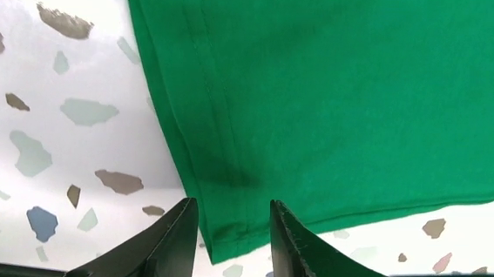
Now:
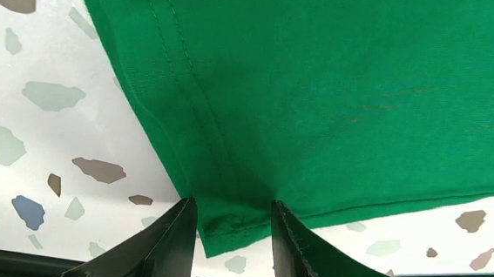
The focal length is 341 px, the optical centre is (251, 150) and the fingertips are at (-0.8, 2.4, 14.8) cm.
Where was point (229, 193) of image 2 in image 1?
[237, 203]
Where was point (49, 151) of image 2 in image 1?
[74, 163]
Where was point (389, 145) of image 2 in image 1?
[373, 161]
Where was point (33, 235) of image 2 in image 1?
[41, 247]
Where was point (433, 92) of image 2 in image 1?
[408, 118]
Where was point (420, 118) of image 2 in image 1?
[398, 138]
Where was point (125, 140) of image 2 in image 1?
[148, 154]
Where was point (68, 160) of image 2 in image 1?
[91, 172]
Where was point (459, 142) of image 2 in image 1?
[427, 159]
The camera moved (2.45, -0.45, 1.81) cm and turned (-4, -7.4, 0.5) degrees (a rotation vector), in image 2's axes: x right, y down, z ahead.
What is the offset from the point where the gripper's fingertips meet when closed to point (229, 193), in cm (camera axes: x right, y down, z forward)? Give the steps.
In image 1: (237, 203)
Lens distortion: small
Corrected for the turn = (237, 203) rotated by (4, 7.4, -0.5) degrees = (281, 179)
Parallax in x = 281 - 229 = 52 px
Pixels from centre = 281 - 251 = 30 px
Depth = (focal length × move right - pixels from centre × move ahead) / parallax = (341 × 2.45 - 30 × 1.81) / 52 = (835.45 - 54.3) / 52 = 781.15 / 52 = 15.0 cm
Right of the camera = (x - centre x) × depth / focal length = (229 - 251) × 15.0 / 341 = -1.0 cm
Down from the camera = (y - centre y) × depth / focal length = (193 - 150) × 15.0 / 341 = 1.9 cm
From the fingertips = (right, down, depth) - fingertips = (-1.0, 1.9, 15.0) - (-0.8, 2.4, 14.8) = (-0.2, -0.5, 0.2) cm
Between the fingers? maybe
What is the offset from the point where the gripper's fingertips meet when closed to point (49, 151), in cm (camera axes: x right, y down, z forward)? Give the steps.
In image 1: (74, 163)
Lens distortion: small
Corrected for the turn = (74, 163) rotated by (4, 7.4, -0.5) degrees = (127, 140)
Parallax in x = 127 - 49 = 78 px
Pixels from centre = 127 - 251 = -124 px
Depth = (focal length × move right - pixels from centre × move ahead) / parallax = (341 × 2.45 - (-124) × 1.81) / 78 = (835.45 - (-224.44)) / 78 = 1059.89 / 78 = 13.6 cm
Right of the camera = (x - centre x) × depth / focal length = (49 - 251) × 13.6 / 341 = -8.1 cm
Down from the camera = (y - centre y) × depth / focal length = (151 - 150) × 13.6 / 341 = 0.0 cm
From the fingertips = (right, down, depth) - fingertips = (-8.1, 0.0, 13.6) - (-0.8, 2.4, 14.8) = (-7.3, -2.4, -1.2) cm
Between the fingers? no
